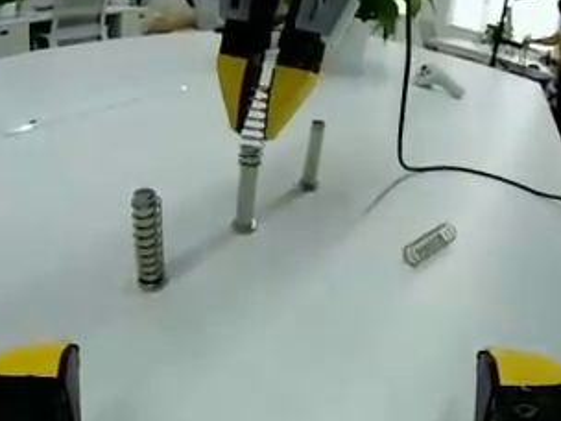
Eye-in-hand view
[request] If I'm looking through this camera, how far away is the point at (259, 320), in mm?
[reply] 198 millimetres from the camera.
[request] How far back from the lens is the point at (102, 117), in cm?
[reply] 43.3 centimetres, roughly.
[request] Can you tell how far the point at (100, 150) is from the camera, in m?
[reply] Around 0.352 metres.
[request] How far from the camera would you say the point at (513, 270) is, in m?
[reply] Around 0.250 metres.
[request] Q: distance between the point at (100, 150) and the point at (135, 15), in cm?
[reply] Roughly 309.0 centimetres.
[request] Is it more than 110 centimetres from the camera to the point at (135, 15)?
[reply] Yes.
